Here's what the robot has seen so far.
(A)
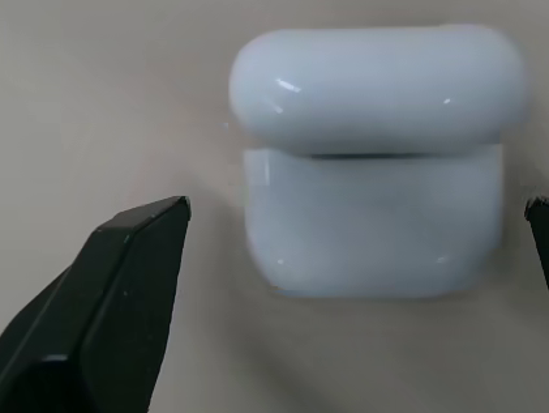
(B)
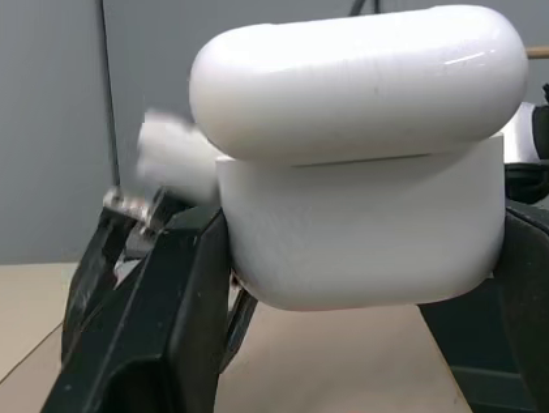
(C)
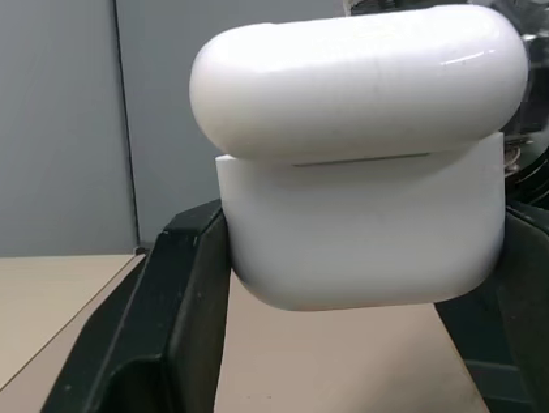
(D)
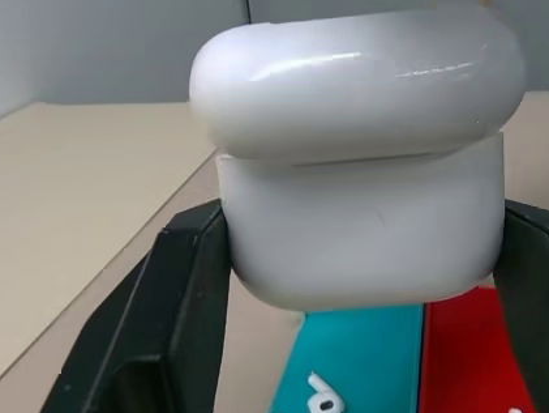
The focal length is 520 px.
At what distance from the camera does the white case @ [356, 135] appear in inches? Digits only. 2.8
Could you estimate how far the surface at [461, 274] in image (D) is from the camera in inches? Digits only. 3.3
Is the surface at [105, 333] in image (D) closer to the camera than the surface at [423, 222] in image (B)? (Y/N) Y
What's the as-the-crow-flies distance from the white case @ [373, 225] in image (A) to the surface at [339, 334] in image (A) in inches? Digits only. 1.0
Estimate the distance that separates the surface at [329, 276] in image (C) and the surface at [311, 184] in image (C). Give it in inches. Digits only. 0.7
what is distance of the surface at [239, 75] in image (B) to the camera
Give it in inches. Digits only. 2.9
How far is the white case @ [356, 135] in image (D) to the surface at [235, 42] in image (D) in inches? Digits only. 0.9
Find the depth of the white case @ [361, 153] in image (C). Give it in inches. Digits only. 3.1
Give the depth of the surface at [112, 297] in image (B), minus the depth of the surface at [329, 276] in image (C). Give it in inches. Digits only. -0.8
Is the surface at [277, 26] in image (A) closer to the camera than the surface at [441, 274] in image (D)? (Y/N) N
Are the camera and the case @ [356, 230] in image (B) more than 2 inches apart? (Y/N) Y
